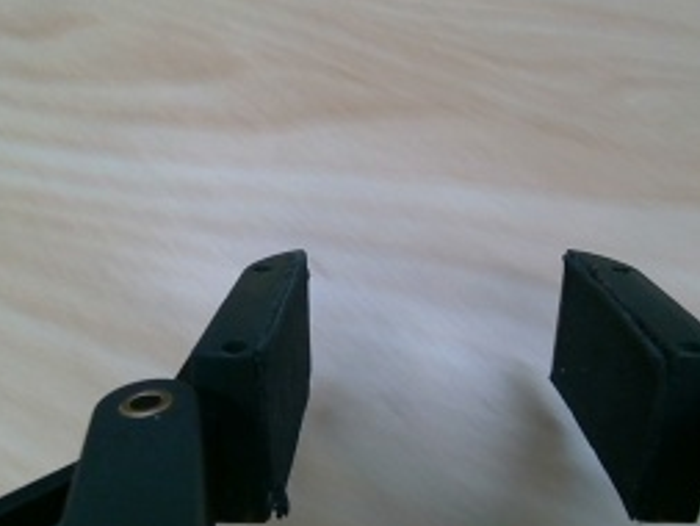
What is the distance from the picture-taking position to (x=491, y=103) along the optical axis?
153mm

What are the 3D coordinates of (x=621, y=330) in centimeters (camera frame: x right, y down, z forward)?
(3.6, 0.9, 7.7)

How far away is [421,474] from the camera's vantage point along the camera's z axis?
0.108 metres

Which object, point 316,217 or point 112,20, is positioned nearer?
point 316,217

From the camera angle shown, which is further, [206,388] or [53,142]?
[53,142]

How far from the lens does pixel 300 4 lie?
17.7 centimetres

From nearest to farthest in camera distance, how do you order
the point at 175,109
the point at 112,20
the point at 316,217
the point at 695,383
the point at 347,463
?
the point at 695,383 < the point at 347,463 < the point at 316,217 < the point at 175,109 < the point at 112,20

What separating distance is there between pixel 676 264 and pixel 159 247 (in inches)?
4.48

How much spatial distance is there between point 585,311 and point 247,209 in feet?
0.268

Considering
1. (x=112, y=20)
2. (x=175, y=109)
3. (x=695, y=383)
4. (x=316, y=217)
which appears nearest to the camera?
(x=695, y=383)

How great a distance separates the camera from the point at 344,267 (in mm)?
131

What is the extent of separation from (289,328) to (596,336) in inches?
1.71

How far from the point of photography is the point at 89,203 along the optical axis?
0.476ft

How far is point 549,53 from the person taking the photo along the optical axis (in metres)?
0.161

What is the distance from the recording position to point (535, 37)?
0.165 meters

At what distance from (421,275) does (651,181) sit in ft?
0.198

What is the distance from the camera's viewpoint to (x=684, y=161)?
5.50 inches

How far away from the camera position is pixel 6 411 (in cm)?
12.0

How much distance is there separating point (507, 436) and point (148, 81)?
0.128m

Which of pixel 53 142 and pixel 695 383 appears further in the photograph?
pixel 53 142

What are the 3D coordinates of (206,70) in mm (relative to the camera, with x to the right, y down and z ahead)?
(-38, -52, 166)

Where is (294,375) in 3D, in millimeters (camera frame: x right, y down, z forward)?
(-8, 16, 87)

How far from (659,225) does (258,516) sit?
0.107 m
